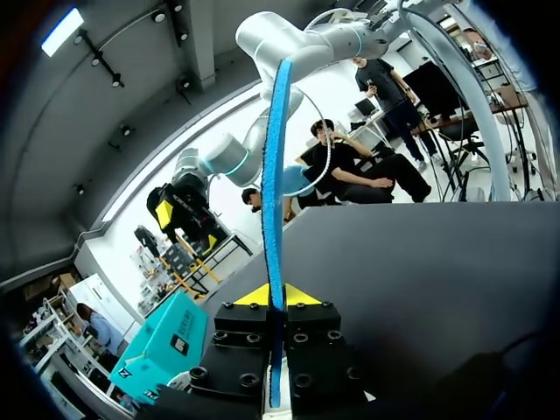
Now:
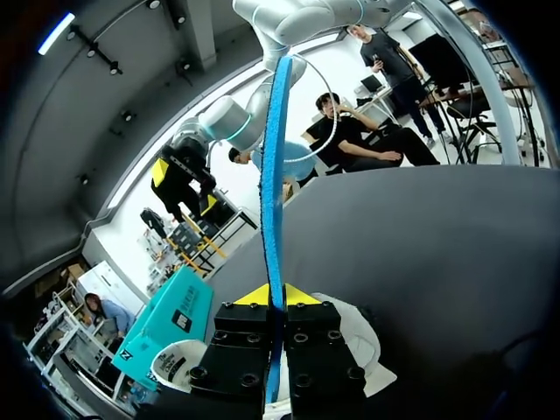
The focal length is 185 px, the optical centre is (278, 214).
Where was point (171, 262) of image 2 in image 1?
[163, 281]
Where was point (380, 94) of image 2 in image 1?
[373, 118]
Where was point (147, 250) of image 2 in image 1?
[139, 267]
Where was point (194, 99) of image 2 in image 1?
[192, 119]
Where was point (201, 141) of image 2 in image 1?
[201, 177]
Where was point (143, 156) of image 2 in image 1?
[139, 172]
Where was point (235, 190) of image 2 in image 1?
[228, 212]
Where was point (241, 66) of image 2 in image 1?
[239, 88]
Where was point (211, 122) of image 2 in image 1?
[210, 157]
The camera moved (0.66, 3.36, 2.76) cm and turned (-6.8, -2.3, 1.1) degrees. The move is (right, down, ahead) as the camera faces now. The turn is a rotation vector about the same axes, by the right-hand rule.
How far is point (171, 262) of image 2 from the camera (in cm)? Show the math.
In image 1: (163, 281)
Lens distortion: too large to triangulate
Depth ~ 293.2 cm
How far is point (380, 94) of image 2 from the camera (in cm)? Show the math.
In image 1: (373, 118)
Lens distortion: too large to triangulate
Depth ~ 283.8 cm
